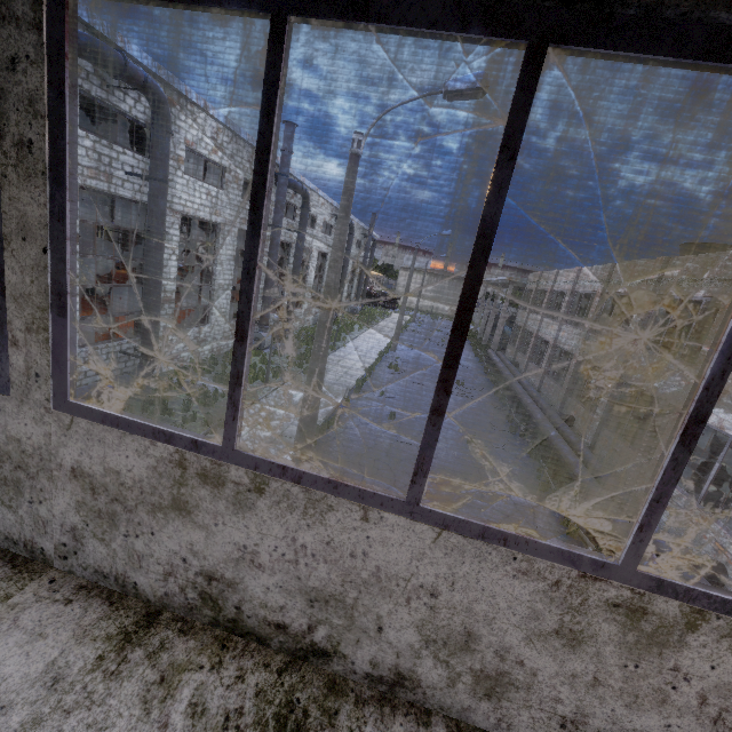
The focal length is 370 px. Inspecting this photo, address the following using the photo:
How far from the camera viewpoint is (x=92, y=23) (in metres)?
9.91

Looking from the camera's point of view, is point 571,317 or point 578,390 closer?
point 578,390

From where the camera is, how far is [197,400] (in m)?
14.0

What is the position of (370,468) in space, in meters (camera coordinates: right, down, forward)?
(0.13, 3.42, 12.21)

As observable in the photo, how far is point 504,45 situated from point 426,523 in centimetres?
145

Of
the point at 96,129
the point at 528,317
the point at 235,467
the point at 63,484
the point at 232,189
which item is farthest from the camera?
the point at 528,317

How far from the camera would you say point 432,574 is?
1324 millimetres

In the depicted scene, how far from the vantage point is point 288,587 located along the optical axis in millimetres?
1464

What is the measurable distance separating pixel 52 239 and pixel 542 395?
85.1 ft

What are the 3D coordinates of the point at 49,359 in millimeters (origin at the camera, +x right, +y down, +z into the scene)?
(-1252, -25, 1449)

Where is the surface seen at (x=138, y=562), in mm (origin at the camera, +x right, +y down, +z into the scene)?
(-989, 854, 1594)

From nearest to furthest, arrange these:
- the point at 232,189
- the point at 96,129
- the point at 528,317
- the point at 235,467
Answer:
the point at 235,467 < the point at 232,189 < the point at 96,129 < the point at 528,317

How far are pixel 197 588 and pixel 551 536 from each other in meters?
11.6

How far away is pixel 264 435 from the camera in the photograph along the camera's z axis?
1291cm

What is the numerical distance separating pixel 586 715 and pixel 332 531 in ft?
3.71

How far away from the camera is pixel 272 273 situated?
870 inches

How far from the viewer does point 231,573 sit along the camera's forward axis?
59.3 inches

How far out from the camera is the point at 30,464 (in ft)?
5.23

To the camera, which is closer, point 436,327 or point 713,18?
point 713,18

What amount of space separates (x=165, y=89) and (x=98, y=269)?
816 inches

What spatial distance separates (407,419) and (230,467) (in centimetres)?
1605

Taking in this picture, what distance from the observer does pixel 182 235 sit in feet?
241

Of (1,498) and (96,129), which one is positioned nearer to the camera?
(1,498)
